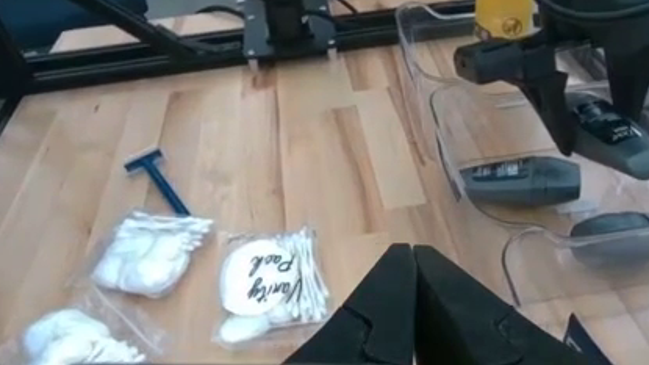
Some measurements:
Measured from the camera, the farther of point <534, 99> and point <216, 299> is point <216, 299>.
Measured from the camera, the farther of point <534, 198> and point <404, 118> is point <404, 118>.
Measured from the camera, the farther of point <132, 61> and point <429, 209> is point <132, 61>.
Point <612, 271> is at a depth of 39 centimetres.
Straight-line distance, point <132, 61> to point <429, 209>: 47 centimetres.
